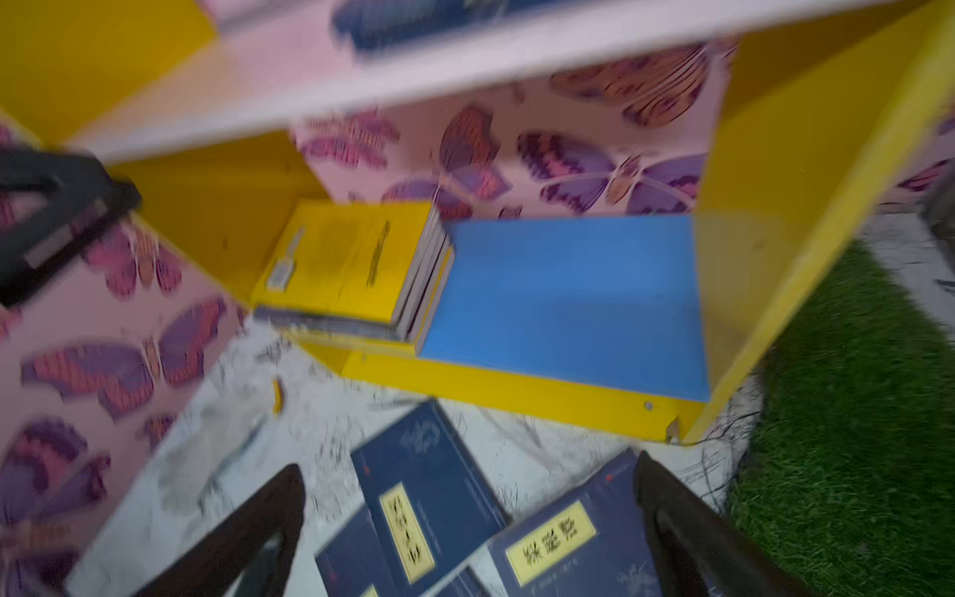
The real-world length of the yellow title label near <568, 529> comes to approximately 3.7 inches.
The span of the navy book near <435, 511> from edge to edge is 5.3 inches.
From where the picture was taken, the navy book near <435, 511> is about 15.6 inches away.
